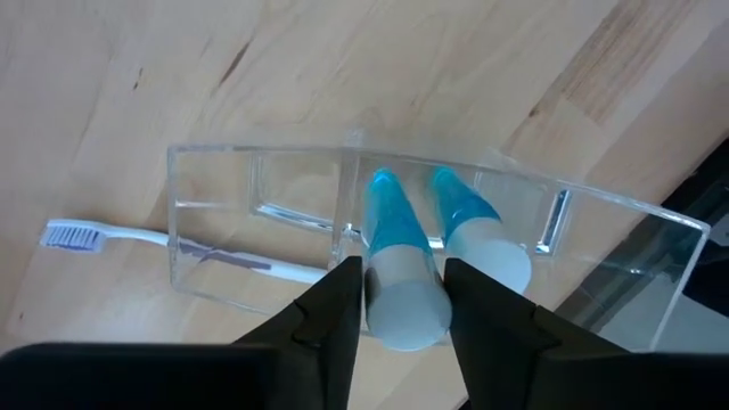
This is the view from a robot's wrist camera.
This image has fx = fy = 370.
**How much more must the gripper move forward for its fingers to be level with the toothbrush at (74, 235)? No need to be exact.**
About 8 centimeters, forward only.

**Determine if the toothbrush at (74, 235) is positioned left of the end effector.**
yes

